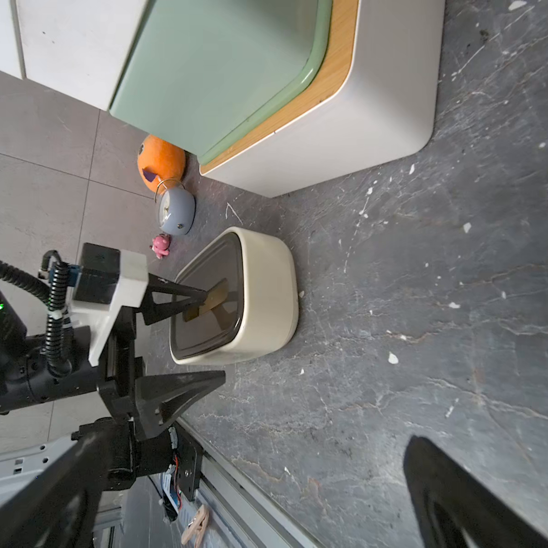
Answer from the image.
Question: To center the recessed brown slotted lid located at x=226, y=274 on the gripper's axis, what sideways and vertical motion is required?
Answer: left: 1.4 inches and down: 1.9 inches

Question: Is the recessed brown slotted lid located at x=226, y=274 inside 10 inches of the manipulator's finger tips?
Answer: yep

